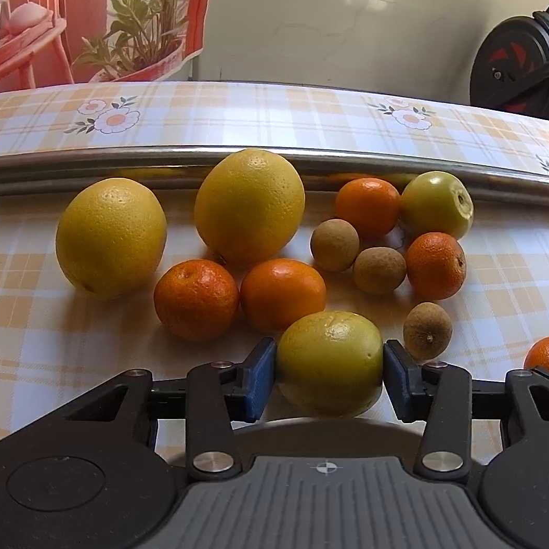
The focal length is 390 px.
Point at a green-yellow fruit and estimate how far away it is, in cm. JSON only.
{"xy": [330, 361], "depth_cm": 12.6}
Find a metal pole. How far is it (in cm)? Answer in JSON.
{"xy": [517, 187], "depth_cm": 27.9}
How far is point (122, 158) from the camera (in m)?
0.206
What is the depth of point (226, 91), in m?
0.328
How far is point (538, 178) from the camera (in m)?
0.283
